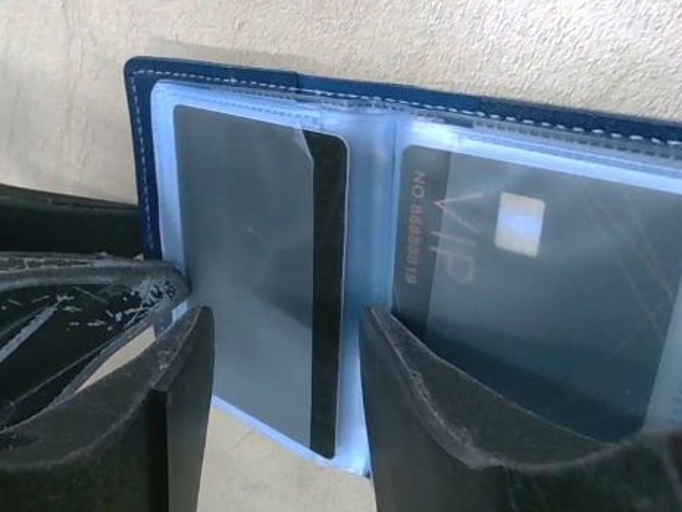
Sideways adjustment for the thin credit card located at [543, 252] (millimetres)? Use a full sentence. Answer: The lateral offset of the thin credit card located at [543, 252] from the gripper fingertips is 48 millimetres to the right.
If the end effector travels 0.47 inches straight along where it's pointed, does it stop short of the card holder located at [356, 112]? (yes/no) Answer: yes
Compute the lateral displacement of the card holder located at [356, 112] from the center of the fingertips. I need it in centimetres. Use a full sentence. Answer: The left/right gap between the gripper fingers and the card holder located at [356, 112] measures 1.5 centimetres to the right.
